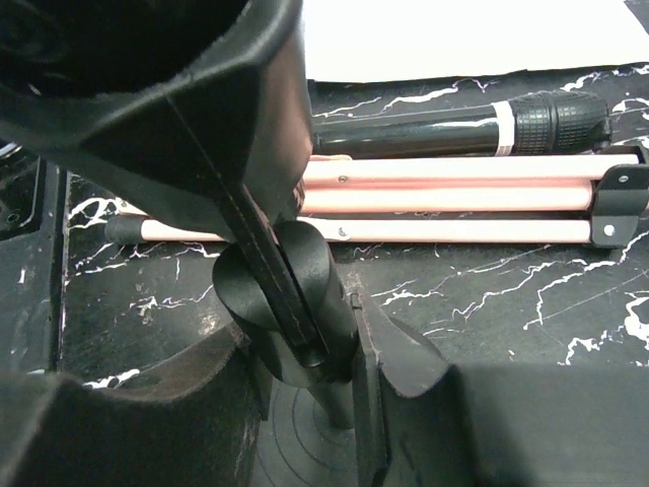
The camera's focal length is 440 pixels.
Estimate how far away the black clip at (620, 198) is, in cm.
24.3
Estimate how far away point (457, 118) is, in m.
0.289
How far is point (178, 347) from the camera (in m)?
0.251
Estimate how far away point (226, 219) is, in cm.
7.3
